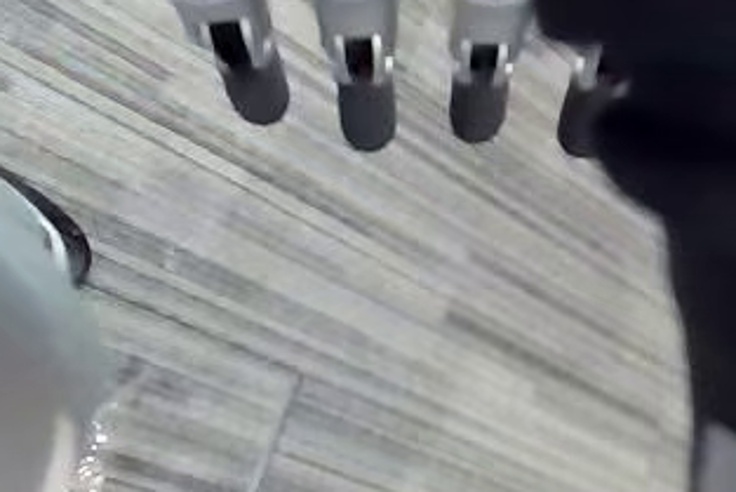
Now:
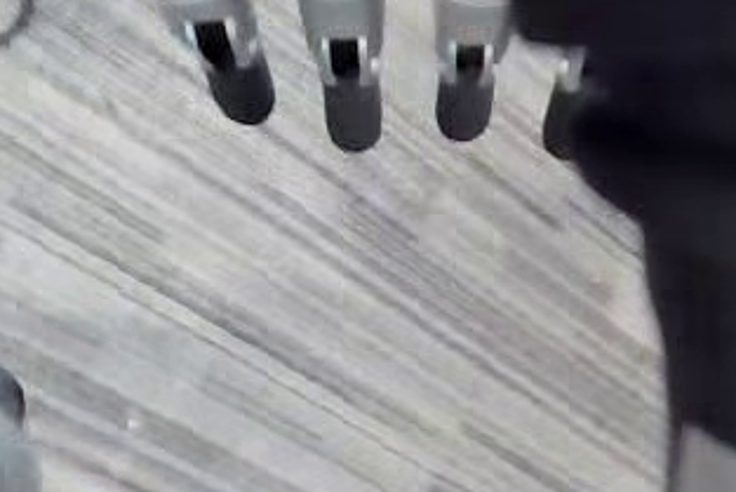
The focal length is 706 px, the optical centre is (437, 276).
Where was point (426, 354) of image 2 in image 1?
[432, 189]
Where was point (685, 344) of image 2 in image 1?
on the gripper
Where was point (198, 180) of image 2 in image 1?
hidden
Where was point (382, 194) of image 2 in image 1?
hidden
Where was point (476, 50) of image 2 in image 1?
on the gripper
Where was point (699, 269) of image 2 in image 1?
on the gripper
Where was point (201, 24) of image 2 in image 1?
on the gripper
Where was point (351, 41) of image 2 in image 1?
on the gripper
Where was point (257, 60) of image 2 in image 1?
on the gripper
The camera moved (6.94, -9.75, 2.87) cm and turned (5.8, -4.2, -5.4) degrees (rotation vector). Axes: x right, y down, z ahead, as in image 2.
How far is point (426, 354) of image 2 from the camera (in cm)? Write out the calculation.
Match in image 1: (432, 189)
Lens distortion: small
With the camera's turn undone = (432, 189) rotated by (-5.8, 4.2, 5.4) degrees = (488, 263)
Parallax in y = 263 - 354 = -91 px
Pixels from centre = 263 - 276 = -13 px
Depth = (focal length * move down - pixels from centre * move ahead) / parallax = (706 * (-9.75) - (-13) * 2.87) / (-91) = (-6883.5 - (-37.31)) / (-91) = -6846.19 / (-91) = 75.2 cm
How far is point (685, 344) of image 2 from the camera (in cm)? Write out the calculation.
Match in image 1: it moves with the camera, so can't triangulate
Depth: about 6.6 cm
